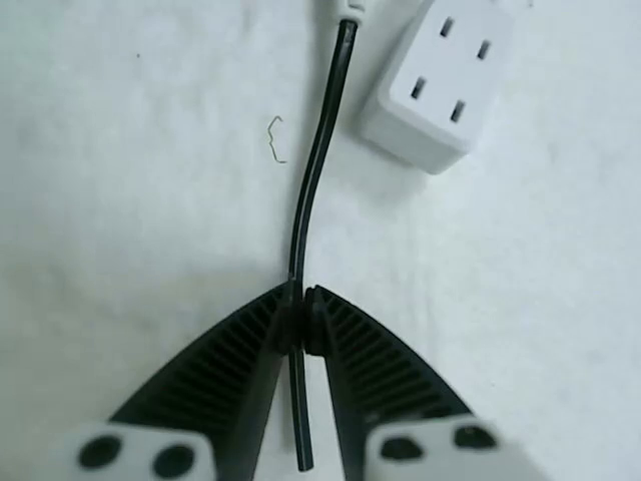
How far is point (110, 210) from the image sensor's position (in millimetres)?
127

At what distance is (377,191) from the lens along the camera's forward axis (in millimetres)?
139

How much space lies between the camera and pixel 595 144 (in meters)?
0.153

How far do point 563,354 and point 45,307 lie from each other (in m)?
0.157

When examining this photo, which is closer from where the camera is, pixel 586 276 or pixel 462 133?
pixel 462 133

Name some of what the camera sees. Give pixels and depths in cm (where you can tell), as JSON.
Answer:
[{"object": "white outlet block", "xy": [437, 85], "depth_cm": 11.5}, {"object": "black cord", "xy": [315, 170]}]

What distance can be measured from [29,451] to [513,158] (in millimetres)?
166

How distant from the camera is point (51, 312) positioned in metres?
0.124

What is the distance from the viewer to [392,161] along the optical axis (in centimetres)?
14.0

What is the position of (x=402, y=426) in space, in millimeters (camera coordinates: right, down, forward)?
(12, 32, 77)

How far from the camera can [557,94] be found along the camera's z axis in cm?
15.1

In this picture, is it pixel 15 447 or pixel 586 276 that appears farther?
pixel 586 276

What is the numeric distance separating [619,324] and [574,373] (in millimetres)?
23

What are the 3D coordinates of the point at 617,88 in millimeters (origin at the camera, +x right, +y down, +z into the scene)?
(99, -52, 155)

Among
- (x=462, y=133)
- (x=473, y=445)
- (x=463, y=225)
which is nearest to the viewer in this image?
(x=473, y=445)

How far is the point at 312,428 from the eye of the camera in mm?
135

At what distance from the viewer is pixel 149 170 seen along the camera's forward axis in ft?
0.422
